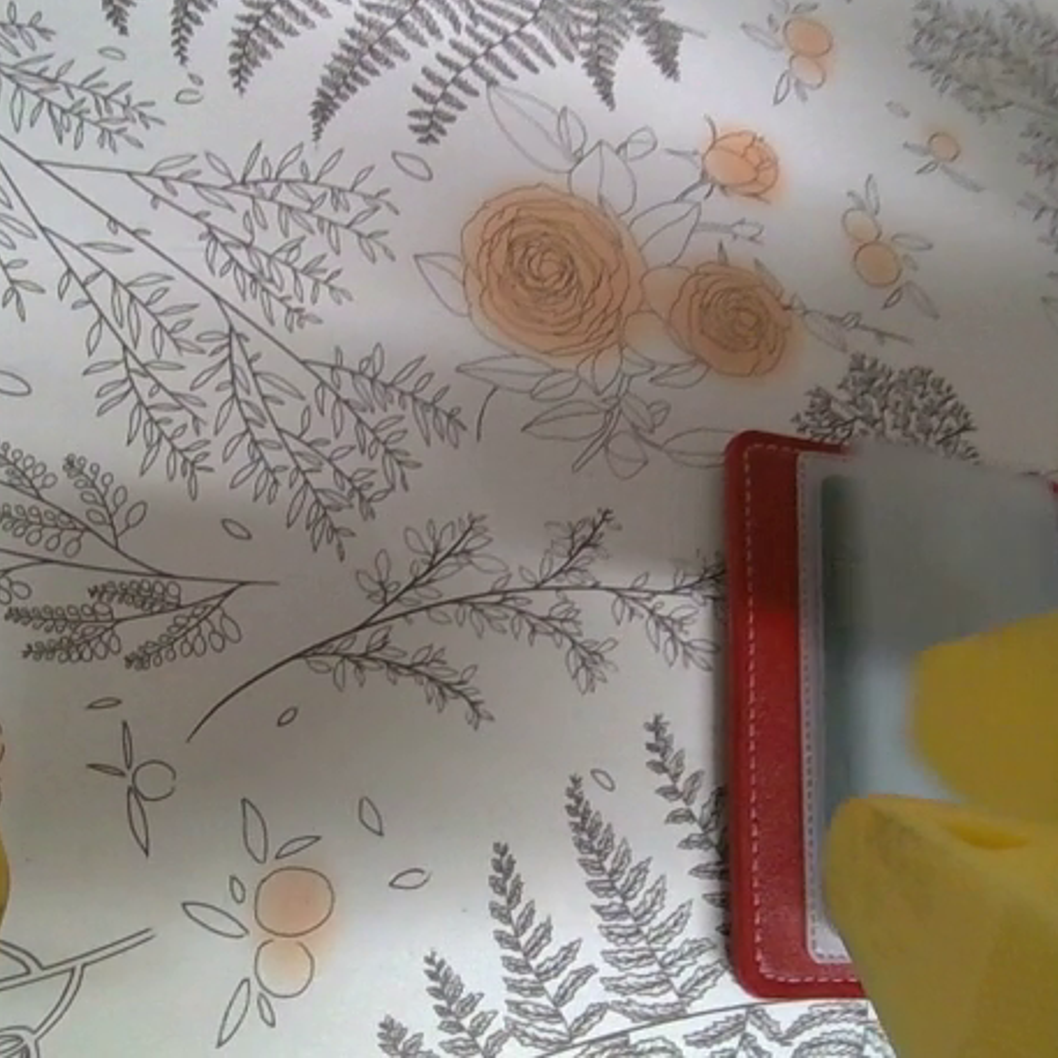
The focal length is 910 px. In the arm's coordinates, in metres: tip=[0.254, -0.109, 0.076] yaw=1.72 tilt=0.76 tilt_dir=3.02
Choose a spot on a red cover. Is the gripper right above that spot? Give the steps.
Red cover: at (765, 785)
Where the gripper would land: (354, 806)
Error right in the picture ≈ 0.075 m
Error up in the picture ≈ 0.002 m
Picture right, in the arm's axes = (cos(yaw), sin(yaw)) = (cos(1.72), sin(1.72)) = (-0.149, 0.989)
Picture up, in the arm's axes = (-sin(yaw), cos(yaw)) = (-0.989, -0.149)
Move = error right × picture right + error up × picture up = 0.075 × (-0.149, 0.989) + 0.002 × (-0.989, -0.149) = (-0.013, 0.074) m
Target = tip + move = (0.254, -0.109) + (-0.013, 0.074) = (0.241, -0.035) m
Length of the move = √((-0.013)² + 0.074²) = 0.075 m
Lined up (within 0.02 m)? 0.075 ≥ 0.02, so no
